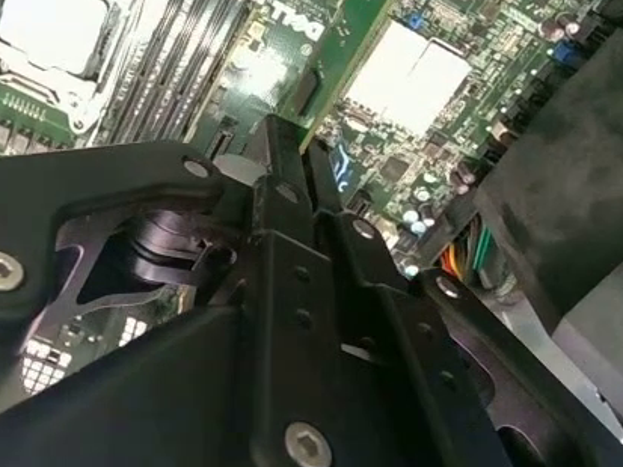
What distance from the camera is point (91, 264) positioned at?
97mm

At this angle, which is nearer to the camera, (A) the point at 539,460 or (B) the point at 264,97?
(A) the point at 539,460

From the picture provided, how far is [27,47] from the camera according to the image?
0.859 ft

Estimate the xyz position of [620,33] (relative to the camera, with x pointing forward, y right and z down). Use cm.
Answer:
(25.2, 12.6, -8.2)

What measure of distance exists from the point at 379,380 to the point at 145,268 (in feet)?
0.148

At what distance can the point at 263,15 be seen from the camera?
26.8 centimetres

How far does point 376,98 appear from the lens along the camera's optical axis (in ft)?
0.931

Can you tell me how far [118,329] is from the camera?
0.338 m

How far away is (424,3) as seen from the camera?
27.0 cm

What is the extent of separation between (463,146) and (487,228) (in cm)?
5.2

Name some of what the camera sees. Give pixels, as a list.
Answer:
- green board (362,11)

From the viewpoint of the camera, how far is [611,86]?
244 millimetres

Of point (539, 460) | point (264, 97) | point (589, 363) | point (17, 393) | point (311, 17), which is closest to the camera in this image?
point (17, 393)

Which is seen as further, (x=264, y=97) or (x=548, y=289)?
(x=264, y=97)

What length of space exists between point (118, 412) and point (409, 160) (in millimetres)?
266

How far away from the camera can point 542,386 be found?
0.107 m

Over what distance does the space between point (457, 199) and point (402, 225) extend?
0.032m

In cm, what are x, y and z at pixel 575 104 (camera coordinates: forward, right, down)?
(25.7, 11.0, -5.4)
